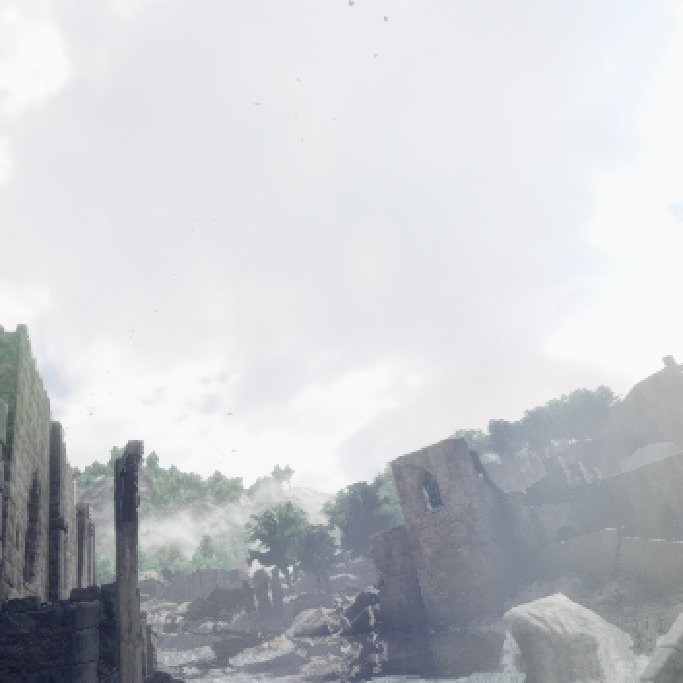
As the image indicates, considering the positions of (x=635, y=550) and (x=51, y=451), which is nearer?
(x=51, y=451)

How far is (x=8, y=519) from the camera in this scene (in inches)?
476

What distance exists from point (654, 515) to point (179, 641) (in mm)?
55874

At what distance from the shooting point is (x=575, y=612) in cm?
3029

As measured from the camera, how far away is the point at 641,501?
156ft

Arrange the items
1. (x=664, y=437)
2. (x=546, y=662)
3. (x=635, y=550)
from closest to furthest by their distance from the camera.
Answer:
(x=546, y=662)
(x=635, y=550)
(x=664, y=437)

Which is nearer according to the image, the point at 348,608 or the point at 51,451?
the point at 51,451

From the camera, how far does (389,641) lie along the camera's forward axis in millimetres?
46675

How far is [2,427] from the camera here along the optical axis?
28.2ft

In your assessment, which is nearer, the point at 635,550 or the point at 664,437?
the point at 635,550

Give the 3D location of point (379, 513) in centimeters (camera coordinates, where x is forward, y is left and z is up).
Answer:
(8217, -428, -2113)

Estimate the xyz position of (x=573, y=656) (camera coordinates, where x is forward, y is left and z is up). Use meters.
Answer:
(26.96, -8.95, -12.20)

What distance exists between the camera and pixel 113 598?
1217 cm

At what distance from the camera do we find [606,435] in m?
82.3

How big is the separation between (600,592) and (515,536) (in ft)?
33.1

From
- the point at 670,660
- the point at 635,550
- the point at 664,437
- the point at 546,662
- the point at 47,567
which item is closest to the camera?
the point at 670,660

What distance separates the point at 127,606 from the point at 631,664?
85.7 ft

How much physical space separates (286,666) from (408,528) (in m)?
12.9

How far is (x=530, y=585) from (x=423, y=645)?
7869mm

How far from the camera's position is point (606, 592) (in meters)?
36.7

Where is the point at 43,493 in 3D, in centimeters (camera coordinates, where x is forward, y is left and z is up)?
(1950, 948, -471)

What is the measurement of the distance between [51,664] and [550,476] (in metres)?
47.0

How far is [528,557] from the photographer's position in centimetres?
4614
